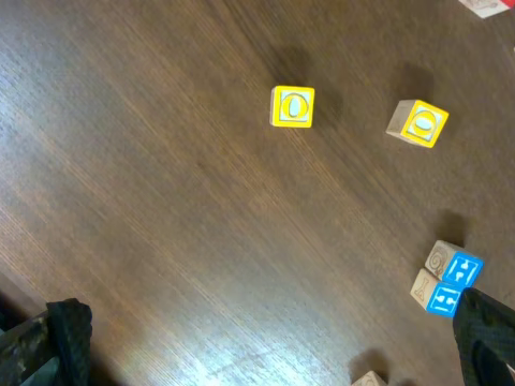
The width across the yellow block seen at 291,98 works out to 3 cm.
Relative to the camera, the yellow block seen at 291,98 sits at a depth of 27 cm.
